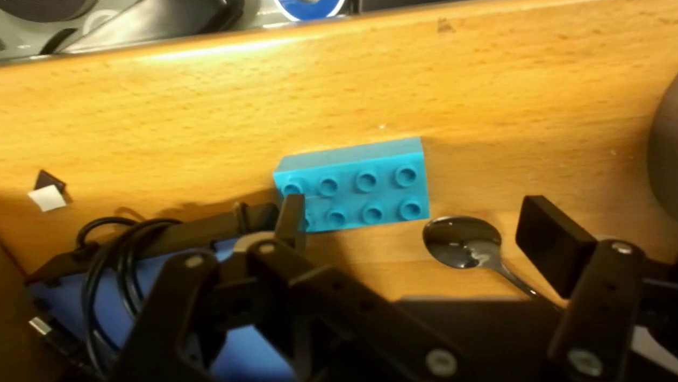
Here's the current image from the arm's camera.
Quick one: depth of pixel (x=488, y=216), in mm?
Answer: approx. 191 mm
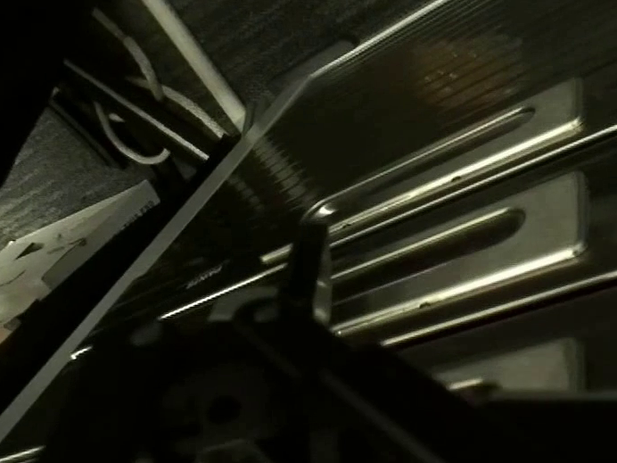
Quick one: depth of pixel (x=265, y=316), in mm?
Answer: approx. 115 mm
